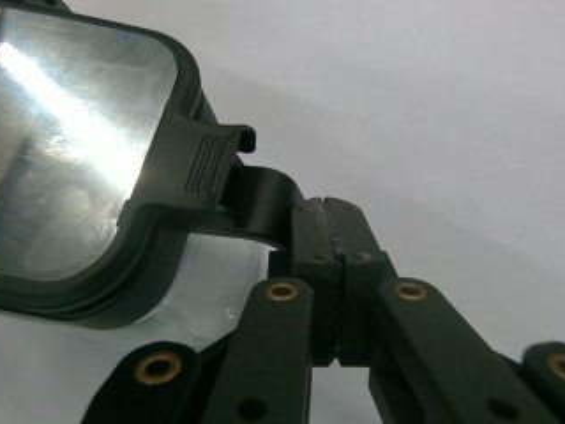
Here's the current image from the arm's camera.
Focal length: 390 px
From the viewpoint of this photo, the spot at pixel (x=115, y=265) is 8.7 cm away.
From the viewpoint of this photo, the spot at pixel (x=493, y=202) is 15.5 cm away.
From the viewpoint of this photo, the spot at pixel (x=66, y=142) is 9.3 cm away.
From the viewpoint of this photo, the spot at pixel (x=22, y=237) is 8.8 cm away.
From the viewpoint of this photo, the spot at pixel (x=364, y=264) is 7.7 cm away.
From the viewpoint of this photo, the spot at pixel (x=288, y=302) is 6.9 cm away.
